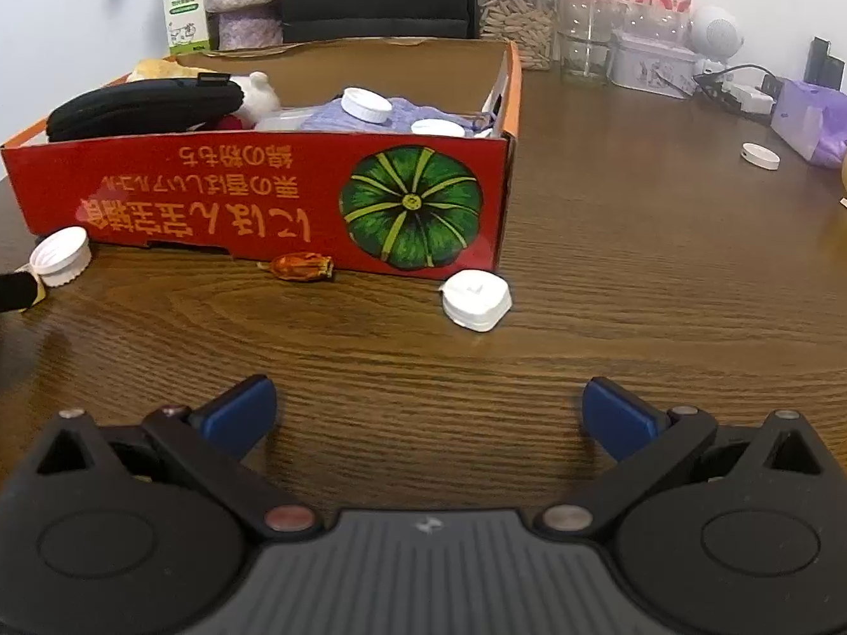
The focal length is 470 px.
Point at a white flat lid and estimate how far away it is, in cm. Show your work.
Pixel: (476, 299)
Opposite edges: (451, 276), (500, 320)
Size in pixels = √((500 − 451)² + (320 − 276)²) = 66 px
Actual size ≈ 2.9 cm
Depth = focal length × actual size / size in pixels = 470 × 2.9 / 66 = 20.7 cm
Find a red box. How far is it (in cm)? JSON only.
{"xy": [240, 197], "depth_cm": 20.4}
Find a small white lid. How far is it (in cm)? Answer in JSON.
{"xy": [759, 156], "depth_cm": 35.2}
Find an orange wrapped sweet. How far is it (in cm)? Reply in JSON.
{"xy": [300, 267], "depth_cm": 21.0}
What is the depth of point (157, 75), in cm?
30.5
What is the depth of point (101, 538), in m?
0.042
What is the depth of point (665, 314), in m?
0.201
